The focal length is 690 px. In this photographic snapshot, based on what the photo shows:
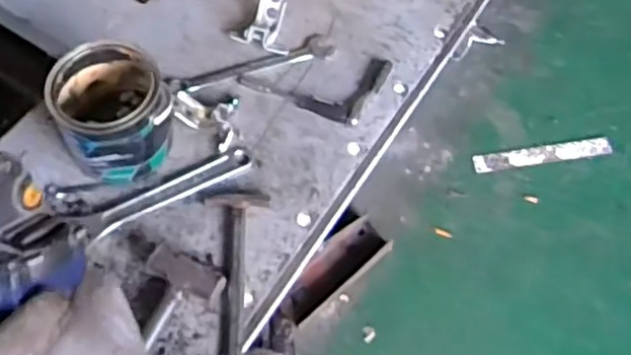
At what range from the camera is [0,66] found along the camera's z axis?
181.5 centimetres

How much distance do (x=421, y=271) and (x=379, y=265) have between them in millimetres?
101

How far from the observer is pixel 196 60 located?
1.194 m

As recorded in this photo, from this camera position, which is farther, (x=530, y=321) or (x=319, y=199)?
(x=530, y=321)

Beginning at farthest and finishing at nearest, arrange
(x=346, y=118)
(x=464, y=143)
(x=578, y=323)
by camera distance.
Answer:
(x=464, y=143) → (x=578, y=323) → (x=346, y=118)

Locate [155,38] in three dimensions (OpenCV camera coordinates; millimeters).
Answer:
(-284, -251, 1215)

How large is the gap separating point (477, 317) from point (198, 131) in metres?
0.806

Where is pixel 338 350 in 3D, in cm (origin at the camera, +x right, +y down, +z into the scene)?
(5.1, 35.8, 151.8)

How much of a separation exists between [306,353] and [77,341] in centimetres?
113.8

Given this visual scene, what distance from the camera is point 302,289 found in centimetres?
157.2

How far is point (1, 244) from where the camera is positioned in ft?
1.345

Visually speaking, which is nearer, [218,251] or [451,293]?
[218,251]

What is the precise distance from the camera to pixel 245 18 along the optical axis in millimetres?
1225

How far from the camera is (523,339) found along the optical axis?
5.072 feet

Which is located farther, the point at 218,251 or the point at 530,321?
the point at 530,321

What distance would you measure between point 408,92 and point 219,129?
335 mm

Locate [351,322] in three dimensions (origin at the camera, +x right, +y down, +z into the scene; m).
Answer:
(0.081, 0.305, 1.542)

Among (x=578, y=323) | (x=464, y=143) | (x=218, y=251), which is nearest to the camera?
(x=218, y=251)

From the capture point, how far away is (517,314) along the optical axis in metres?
1.584

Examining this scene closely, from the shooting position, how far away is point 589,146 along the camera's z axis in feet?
5.792

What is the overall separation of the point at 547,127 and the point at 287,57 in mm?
878

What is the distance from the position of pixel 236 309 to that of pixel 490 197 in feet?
2.941

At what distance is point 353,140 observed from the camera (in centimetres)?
113.1
